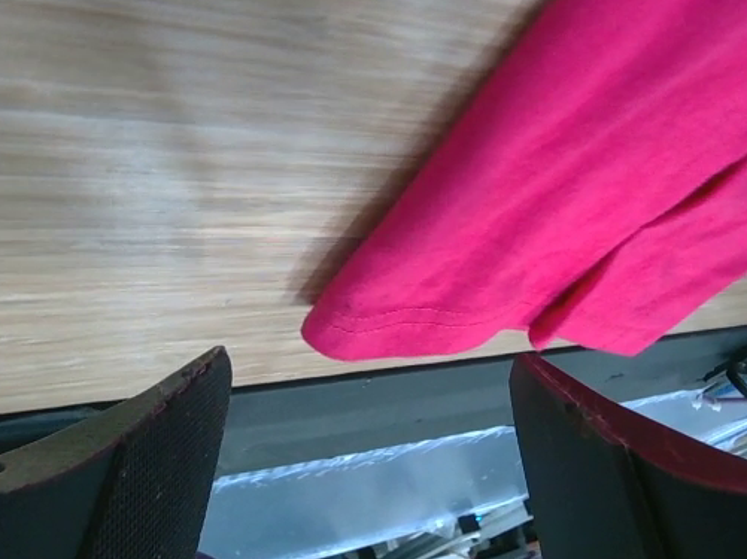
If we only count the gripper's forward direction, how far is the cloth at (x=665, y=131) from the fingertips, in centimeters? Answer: 5.7
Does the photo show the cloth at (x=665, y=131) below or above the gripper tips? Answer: above
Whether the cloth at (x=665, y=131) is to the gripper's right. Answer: yes
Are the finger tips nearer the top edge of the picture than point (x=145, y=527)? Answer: yes
